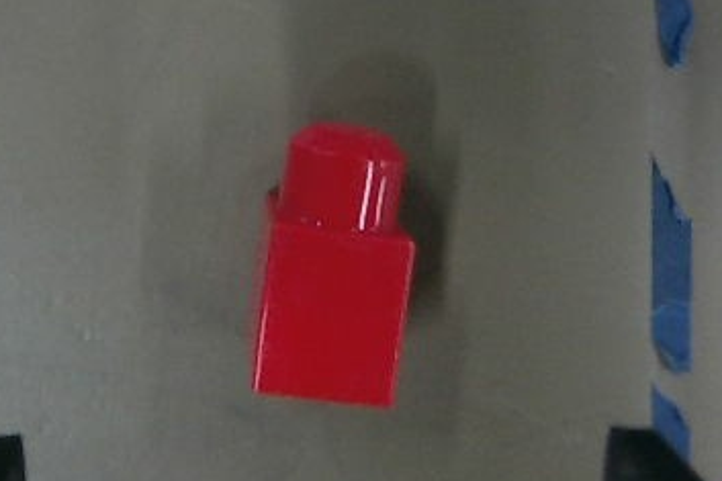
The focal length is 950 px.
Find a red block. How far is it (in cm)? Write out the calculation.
Position in the image: (338, 273)
Edge pixels: (325, 401), (351, 125)
Size in the image = √((351 − 325)² + (401 − 125)²) = 277 px
Physical size ≈ 6.1 cm
Depth = focal length × physical size / size in the image = 950 × 6.1 / 277 = 20.9 cm
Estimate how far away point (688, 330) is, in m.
0.237
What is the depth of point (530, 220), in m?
0.233
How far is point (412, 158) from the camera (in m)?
0.230
